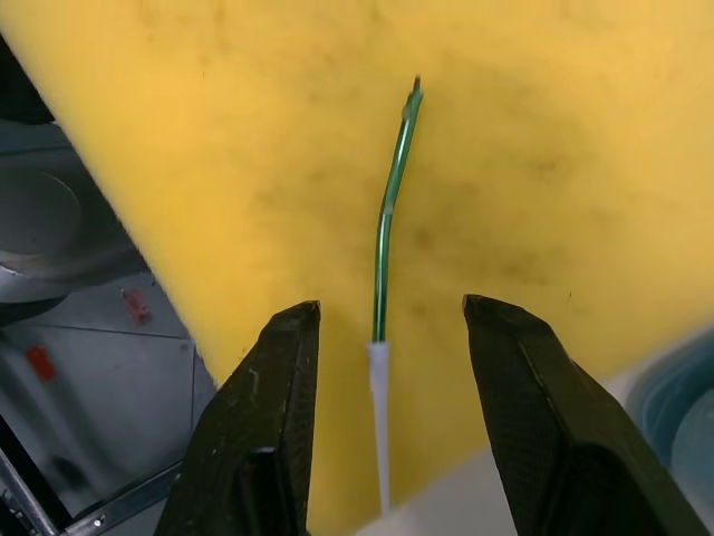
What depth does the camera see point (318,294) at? 11.5 centimetres.
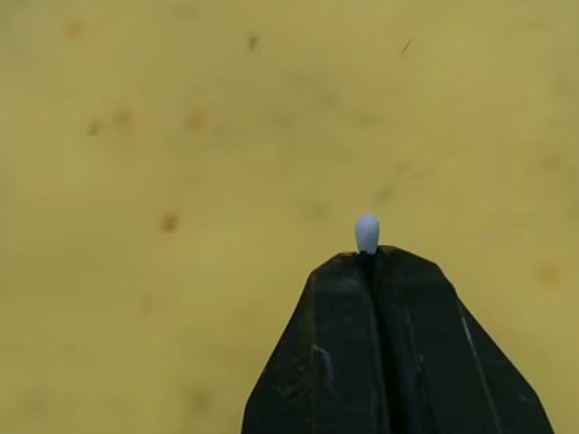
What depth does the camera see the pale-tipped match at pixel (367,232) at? 11.3 centimetres.
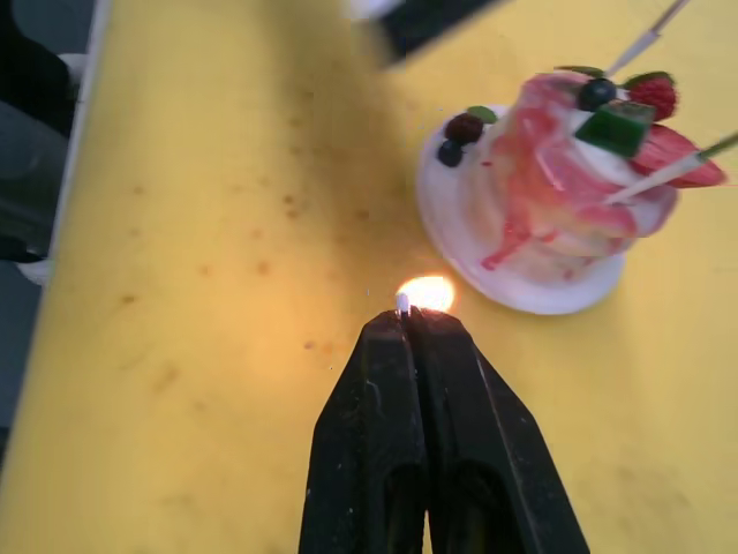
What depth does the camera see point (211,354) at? 17.8 centimetres.
